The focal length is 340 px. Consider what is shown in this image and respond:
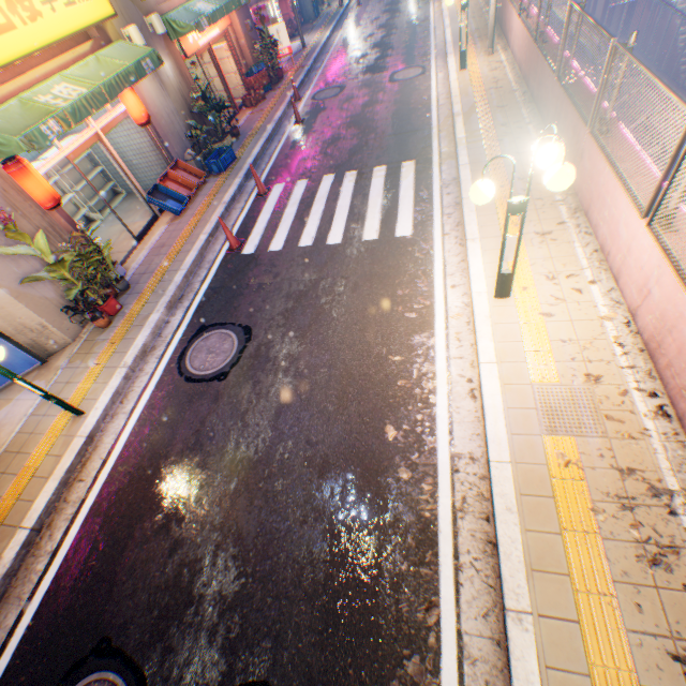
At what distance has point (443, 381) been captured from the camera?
500cm

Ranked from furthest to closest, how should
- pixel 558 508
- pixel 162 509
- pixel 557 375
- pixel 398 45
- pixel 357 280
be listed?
pixel 398 45
pixel 357 280
pixel 162 509
pixel 557 375
pixel 558 508

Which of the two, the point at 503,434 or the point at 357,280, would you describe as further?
the point at 357,280

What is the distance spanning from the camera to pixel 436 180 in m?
8.23

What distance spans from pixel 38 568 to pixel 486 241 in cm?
856

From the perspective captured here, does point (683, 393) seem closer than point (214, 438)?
Yes

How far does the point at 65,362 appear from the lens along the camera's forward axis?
706cm

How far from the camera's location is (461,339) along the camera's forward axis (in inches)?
210

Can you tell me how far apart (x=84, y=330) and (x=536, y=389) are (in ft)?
29.1

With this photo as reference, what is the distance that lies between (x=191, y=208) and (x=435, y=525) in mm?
10256

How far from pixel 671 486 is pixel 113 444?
7.52 metres

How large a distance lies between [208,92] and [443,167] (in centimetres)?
865

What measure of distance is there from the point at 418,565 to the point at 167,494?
11.7 feet

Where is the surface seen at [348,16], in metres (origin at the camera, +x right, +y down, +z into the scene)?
(0.39, -21.50, 22.59)

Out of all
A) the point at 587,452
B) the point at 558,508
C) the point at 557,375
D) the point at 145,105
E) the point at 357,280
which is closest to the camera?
the point at 558,508

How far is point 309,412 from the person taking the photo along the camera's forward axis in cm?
522

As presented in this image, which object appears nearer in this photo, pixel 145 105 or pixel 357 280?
pixel 357 280

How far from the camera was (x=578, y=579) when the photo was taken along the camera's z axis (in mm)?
3199

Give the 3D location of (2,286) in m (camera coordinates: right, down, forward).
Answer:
(-6.17, -1.02, 6.22)

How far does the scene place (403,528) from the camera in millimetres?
3979

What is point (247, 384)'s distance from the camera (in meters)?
5.84

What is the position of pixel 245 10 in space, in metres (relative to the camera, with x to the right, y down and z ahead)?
(-4.14, -14.21, 14.64)

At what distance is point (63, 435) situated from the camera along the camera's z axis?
230 inches
